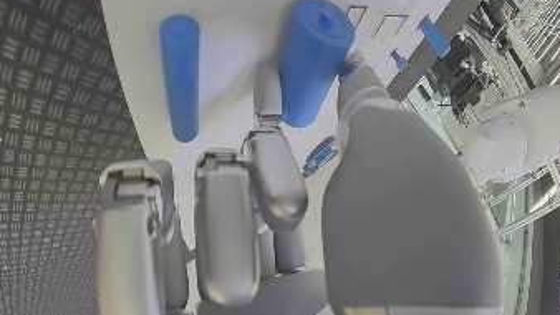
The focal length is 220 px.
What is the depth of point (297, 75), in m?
0.116
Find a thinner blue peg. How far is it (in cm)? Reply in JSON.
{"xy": [178, 75], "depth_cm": 7.1}
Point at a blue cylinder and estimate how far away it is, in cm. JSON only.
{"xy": [312, 60], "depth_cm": 10.7}
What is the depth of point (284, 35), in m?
0.119
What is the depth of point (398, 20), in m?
0.153
